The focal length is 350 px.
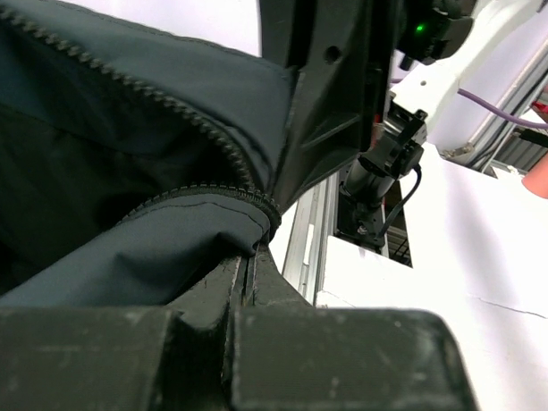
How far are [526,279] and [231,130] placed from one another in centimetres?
57.6

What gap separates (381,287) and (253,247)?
13.37 inches

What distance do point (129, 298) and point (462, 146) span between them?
81.5 cm

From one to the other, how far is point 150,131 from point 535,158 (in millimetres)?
1158

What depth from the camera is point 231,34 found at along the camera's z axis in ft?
2.279

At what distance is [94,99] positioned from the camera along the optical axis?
0.462 ft

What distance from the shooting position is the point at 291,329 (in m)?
0.033

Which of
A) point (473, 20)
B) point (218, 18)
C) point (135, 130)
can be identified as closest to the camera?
point (135, 130)

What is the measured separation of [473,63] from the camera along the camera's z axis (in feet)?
1.349

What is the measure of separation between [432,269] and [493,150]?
395 mm

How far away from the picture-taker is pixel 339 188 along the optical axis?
53.5 cm

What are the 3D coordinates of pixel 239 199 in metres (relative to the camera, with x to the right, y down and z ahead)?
(-0.013, -0.002, 0.130)

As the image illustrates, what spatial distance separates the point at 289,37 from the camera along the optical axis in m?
0.169

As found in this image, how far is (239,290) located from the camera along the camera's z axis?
100 mm

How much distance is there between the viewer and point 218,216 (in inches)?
4.62

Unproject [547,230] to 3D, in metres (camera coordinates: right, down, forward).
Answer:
(0.501, 0.047, 0.649)

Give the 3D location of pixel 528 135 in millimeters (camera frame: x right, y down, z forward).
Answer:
(688, -189, 960)

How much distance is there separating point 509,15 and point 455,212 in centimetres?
31.1

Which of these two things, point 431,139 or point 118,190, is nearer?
point 118,190

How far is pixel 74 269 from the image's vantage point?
99 mm

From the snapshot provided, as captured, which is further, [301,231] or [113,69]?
[301,231]

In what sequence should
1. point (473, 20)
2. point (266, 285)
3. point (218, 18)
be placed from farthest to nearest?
point (218, 18) > point (473, 20) > point (266, 285)
